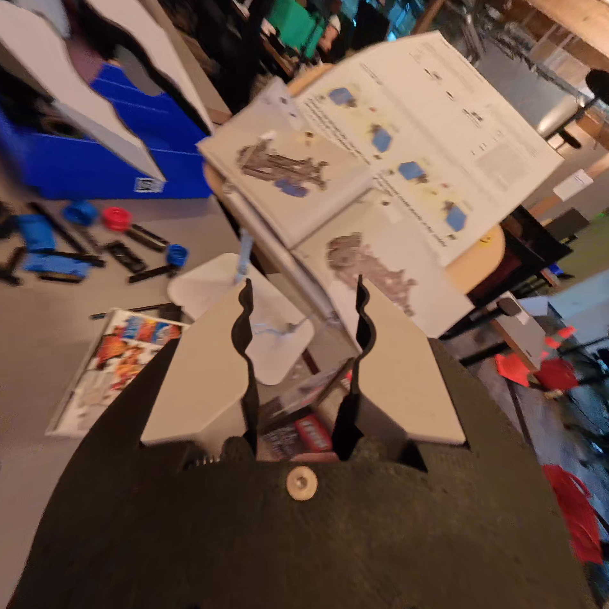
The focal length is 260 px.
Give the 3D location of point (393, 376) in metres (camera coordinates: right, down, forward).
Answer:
(0.026, 0.021, 0.077)

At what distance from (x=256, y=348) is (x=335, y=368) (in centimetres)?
20.8

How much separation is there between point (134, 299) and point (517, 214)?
3.871 feet

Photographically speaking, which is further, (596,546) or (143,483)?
(596,546)

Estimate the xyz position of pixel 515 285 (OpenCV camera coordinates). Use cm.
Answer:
(79.1, -7.0, 96.7)

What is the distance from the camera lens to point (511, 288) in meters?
0.979

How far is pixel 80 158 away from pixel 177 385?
0.422 meters

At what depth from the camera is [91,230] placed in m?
0.370

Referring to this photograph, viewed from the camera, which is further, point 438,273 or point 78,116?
point 438,273

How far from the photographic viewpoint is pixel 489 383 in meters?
2.416

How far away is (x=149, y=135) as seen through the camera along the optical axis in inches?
21.68

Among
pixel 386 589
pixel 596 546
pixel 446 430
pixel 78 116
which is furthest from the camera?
pixel 596 546

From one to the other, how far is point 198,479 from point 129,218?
1.560 feet

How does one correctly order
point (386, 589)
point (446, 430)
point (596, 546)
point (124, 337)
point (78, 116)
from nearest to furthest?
point (386, 589), point (446, 430), point (78, 116), point (124, 337), point (596, 546)

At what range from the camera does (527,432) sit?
230.4 cm

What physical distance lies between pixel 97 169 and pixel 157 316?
0.222 m

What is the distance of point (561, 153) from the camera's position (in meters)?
4.492

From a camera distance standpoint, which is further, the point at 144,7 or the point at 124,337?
the point at 124,337

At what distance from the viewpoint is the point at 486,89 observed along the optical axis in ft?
1.255

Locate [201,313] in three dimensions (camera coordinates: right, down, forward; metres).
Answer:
(-0.155, 0.015, 0.389)

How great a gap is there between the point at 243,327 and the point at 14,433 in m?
0.289

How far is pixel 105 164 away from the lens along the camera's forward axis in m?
0.360

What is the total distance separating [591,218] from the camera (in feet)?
15.562
